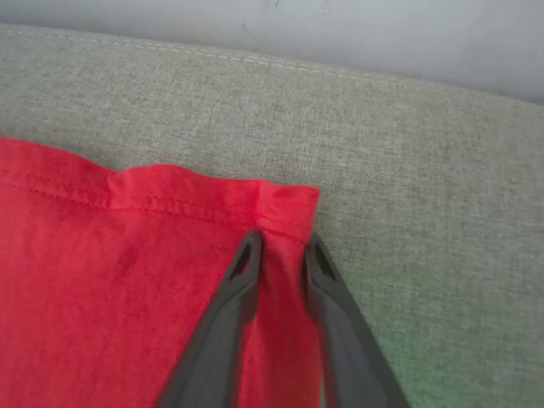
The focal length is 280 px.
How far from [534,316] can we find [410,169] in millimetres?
84

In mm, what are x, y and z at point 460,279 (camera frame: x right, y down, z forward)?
(83, 33, 119)

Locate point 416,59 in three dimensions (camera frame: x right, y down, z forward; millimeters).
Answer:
(110, -110, 206)

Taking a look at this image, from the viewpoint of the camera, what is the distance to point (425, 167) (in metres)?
0.139

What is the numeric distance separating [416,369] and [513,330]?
0.155ft

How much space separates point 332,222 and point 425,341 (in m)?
0.062

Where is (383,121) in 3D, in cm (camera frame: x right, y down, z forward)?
(5.6, -4.1, 13.7)

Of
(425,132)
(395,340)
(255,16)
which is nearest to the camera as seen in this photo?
(395,340)

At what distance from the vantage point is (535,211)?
0.132 m

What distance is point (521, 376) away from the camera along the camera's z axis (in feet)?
0.358

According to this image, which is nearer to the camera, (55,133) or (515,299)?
(515,299)

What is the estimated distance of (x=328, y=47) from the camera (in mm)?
214

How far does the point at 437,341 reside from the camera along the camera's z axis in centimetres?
11.2

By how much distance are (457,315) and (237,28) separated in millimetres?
234

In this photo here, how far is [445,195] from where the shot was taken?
0.448 ft

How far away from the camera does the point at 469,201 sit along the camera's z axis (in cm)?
13.5

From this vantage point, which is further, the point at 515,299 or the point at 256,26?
the point at 256,26

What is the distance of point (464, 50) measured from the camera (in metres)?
0.187

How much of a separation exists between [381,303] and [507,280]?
0.059 meters

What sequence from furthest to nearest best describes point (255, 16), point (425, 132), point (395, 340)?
point (255, 16), point (425, 132), point (395, 340)

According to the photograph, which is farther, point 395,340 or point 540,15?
point 540,15

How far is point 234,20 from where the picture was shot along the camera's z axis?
0.208 meters

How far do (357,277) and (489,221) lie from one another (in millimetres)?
73
